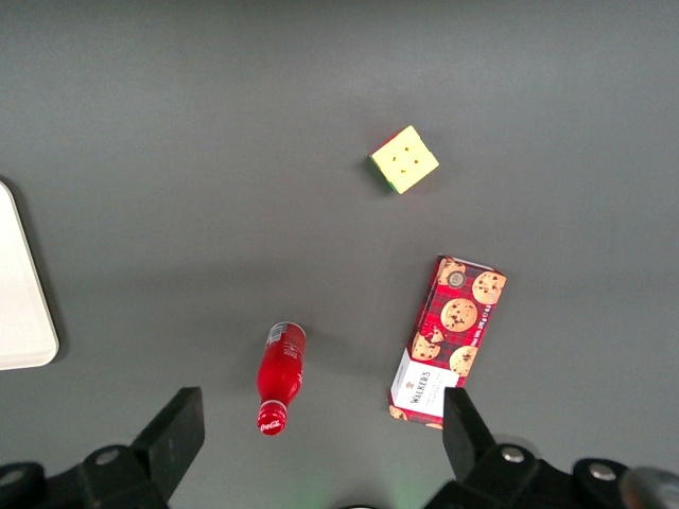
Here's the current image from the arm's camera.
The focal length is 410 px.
Query: Set the gripper width for the red cookie box at (x=465, y=288): how wide is it?
Result: 9.0 cm
